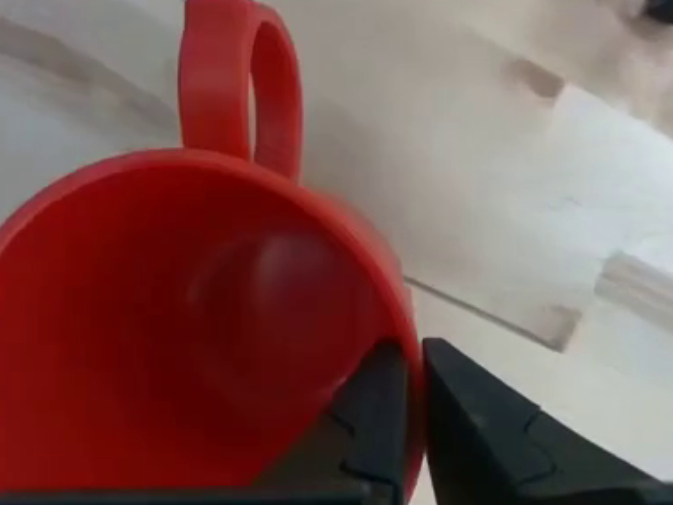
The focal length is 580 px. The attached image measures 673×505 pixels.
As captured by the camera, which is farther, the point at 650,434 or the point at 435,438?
the point at 650,434

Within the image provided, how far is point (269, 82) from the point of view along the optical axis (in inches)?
6.33

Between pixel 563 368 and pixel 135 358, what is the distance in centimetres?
15.4

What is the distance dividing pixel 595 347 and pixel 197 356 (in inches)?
5.82

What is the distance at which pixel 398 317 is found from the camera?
93mm

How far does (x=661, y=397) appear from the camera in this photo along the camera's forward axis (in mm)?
216

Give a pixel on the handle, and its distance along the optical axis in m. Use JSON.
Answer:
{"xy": [233, 77], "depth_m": 0.101}

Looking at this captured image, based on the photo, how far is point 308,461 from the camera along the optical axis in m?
0.061

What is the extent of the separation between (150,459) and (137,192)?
0.058 m

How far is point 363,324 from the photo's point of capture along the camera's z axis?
0.495 ft

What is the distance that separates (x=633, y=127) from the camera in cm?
20.3

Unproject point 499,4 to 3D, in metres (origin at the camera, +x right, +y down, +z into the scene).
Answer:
(0.056, -0.085, 0.195)

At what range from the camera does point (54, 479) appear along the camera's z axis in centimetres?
10.8

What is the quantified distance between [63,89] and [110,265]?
0.093 meters

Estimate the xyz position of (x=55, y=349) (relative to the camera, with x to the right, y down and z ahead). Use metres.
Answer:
(-0.056, 0.019, 0.118)

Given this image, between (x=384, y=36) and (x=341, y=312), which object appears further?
(x=384, y=36)

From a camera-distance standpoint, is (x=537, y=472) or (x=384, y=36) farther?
(x=384, y=36)

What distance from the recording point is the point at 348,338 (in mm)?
152
